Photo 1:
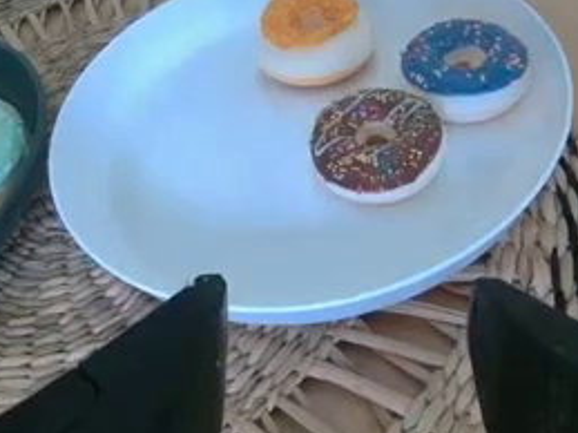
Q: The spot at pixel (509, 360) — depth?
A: 9.1cm
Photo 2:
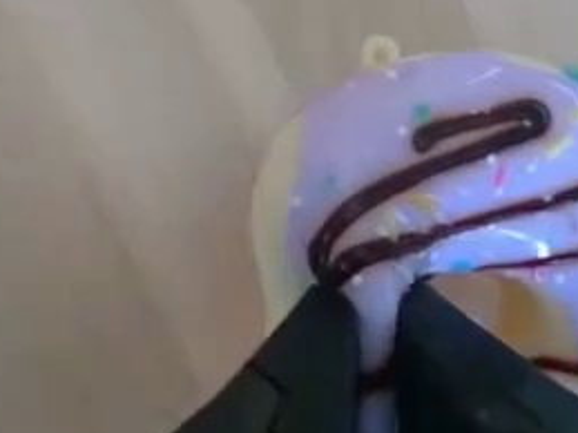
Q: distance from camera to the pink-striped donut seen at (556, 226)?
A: 10.3cm
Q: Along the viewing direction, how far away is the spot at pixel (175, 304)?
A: 15.2cm
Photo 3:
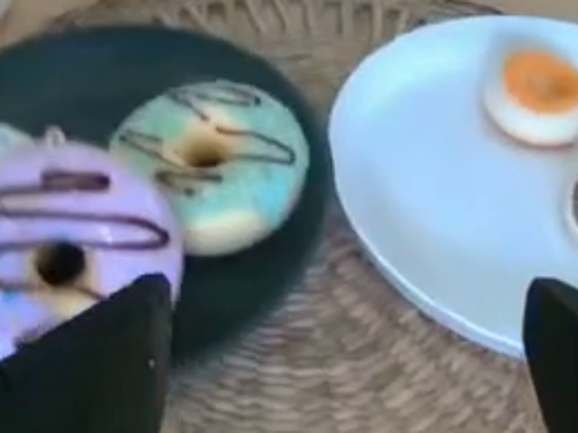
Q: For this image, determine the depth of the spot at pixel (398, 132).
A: 34.0cm
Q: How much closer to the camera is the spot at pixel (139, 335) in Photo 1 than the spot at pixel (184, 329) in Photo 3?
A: 17.5cm
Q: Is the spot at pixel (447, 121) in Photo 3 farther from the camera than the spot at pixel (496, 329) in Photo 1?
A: yes
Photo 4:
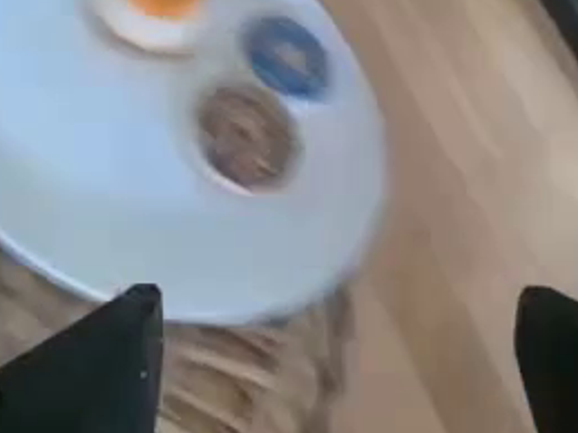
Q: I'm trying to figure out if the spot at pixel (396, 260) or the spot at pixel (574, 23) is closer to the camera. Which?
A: the spot at pixel (396, 260)
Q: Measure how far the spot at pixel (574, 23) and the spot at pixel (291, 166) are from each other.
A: 32.8cm
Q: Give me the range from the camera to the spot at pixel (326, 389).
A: 28.4cm
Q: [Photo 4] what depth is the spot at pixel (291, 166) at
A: 30.1cm
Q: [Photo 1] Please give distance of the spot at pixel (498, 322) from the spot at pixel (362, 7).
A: 24.6cm
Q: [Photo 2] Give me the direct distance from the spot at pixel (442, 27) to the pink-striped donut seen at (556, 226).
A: 8.2cm
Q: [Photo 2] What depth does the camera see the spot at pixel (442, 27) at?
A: 17.1cm
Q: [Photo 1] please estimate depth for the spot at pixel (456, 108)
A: 26.6cm
